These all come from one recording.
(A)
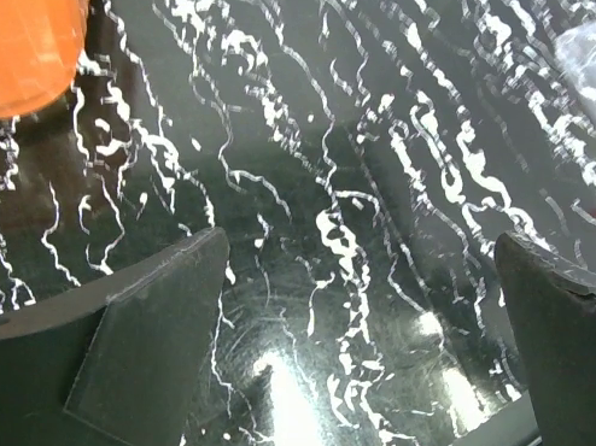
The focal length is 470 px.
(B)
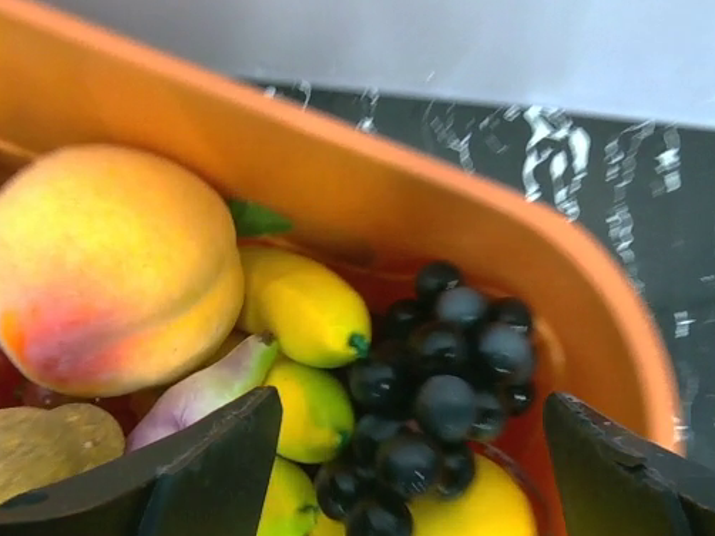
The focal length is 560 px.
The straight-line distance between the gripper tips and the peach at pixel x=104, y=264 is 92 millimeters.
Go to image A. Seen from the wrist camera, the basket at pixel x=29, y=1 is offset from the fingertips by 185 millimeters to the left.
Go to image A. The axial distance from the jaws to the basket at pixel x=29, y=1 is 160 millimeters.
